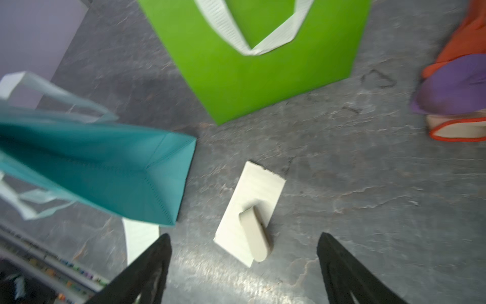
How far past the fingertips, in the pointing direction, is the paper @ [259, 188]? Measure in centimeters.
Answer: about 16.2 centimeters
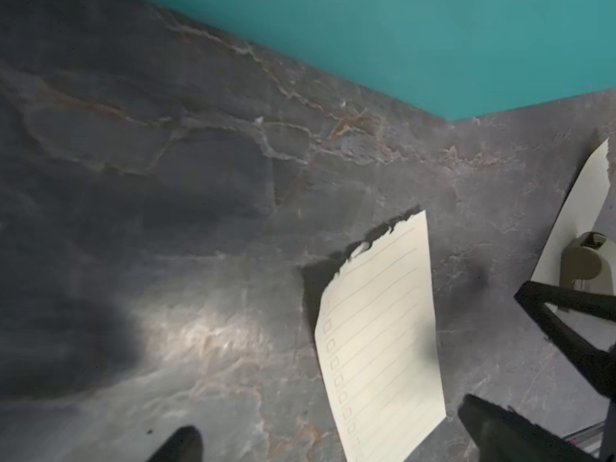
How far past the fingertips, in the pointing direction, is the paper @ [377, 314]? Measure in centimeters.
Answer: about 7.7 centimeters
